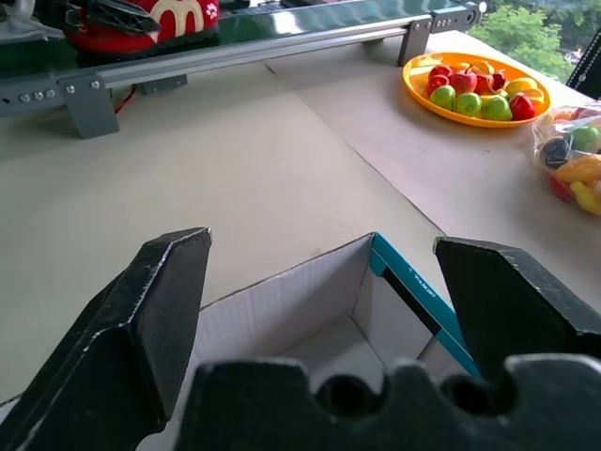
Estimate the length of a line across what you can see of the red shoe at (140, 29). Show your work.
Physical size ≈ 15.3 cm
Edges: (68, 29), (216, 29)
Size in pixels = 216 − 68 = 148 px
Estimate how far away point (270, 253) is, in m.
0.290
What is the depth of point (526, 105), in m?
0.433
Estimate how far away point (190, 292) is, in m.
0.083
